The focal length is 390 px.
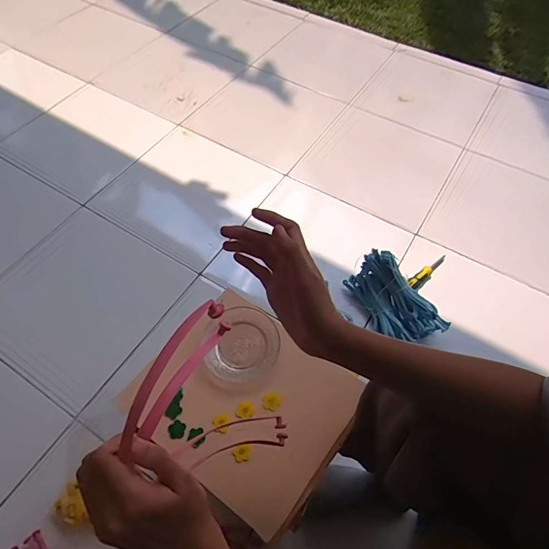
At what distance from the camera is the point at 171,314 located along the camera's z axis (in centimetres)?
88.4

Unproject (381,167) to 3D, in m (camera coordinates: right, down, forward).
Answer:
(0.344, -0.344, 1.253)

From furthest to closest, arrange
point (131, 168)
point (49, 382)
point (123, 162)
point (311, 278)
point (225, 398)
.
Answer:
point (123, 162), point (131, 168), point (49, 382), point (225, 398), point (311, 278)

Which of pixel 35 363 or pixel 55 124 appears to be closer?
pixel 35 363

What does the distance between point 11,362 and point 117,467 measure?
698mm

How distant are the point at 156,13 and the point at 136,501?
1757 millimetres

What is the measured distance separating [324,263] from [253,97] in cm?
70.1

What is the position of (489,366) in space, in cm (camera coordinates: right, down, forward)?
(18.8, 8.0, 34.1)

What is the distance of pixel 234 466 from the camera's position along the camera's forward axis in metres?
0.501

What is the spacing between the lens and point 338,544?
2.129 feet

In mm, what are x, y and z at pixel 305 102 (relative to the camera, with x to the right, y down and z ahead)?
(98, -545, 1230)

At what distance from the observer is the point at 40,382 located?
793 mm

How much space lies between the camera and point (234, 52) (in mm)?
1363

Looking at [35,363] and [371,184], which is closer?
[35,363]

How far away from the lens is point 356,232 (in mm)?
1107

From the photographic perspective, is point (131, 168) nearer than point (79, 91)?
Yes

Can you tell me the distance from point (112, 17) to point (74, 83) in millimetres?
397

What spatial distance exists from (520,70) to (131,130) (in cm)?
164.6

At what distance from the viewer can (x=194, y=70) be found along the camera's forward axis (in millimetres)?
1315

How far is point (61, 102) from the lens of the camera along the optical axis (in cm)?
124.3

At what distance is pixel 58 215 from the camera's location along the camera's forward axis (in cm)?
102.1

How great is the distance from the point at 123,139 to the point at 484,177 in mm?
1060

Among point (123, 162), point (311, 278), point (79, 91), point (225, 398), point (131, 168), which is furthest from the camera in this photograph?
point (79, 91)
